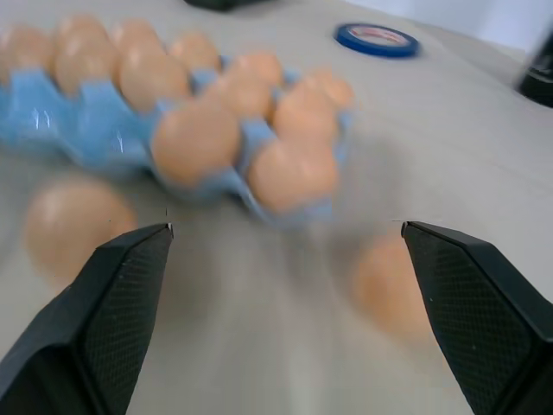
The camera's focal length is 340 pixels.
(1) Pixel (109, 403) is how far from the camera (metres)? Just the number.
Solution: 0.062
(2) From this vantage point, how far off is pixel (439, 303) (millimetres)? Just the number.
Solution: 83
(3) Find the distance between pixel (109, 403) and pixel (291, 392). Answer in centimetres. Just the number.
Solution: 7.7
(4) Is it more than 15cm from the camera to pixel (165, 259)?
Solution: No.
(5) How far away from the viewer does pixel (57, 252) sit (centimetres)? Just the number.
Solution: 12.3
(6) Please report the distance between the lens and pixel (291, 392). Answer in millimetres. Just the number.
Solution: 122
